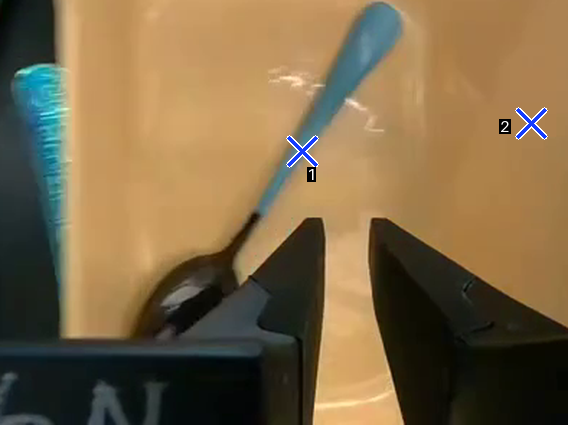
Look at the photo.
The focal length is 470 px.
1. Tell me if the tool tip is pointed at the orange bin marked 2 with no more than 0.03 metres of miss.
nope
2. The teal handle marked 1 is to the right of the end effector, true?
nope
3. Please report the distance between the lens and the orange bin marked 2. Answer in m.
0.156
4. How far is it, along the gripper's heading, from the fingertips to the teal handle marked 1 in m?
0.086
